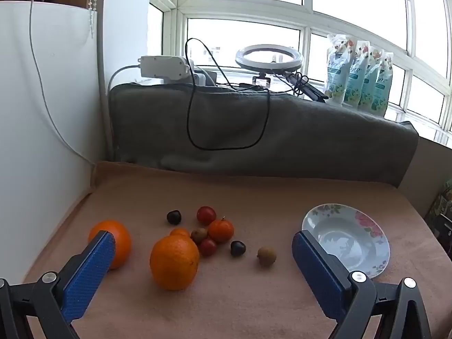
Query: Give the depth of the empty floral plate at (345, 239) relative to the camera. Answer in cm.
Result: ~31.3 centimetres
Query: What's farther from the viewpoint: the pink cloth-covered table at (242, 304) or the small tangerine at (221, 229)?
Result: The small tangerine
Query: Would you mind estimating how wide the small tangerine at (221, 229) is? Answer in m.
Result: ~0.040 metres
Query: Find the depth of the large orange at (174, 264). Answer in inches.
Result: ~8.8 inches
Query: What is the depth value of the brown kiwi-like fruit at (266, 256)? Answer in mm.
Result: ~282 millimetres
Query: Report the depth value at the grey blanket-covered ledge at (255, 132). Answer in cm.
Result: ~41.9 centimetres
